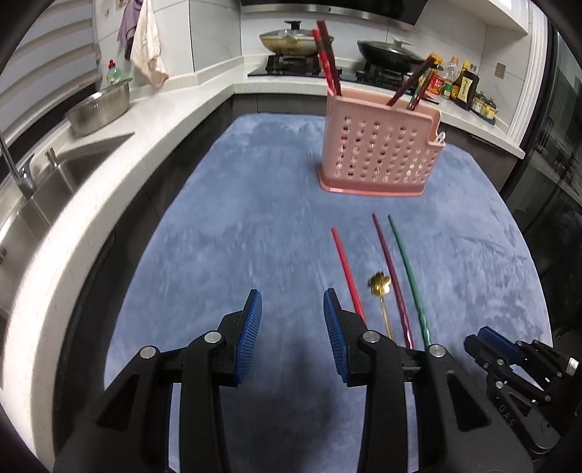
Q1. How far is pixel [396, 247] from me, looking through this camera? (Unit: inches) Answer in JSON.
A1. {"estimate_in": 10.7}

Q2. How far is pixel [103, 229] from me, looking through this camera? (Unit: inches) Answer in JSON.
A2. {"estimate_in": 8.9}

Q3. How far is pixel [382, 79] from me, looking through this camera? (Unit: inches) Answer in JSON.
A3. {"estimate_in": 28.9}

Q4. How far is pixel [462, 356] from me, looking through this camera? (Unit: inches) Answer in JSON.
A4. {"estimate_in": 7.0}

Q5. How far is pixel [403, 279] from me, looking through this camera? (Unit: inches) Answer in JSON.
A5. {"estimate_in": 9.6}

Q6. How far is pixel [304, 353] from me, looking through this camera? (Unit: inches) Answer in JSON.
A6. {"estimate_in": 7.6}

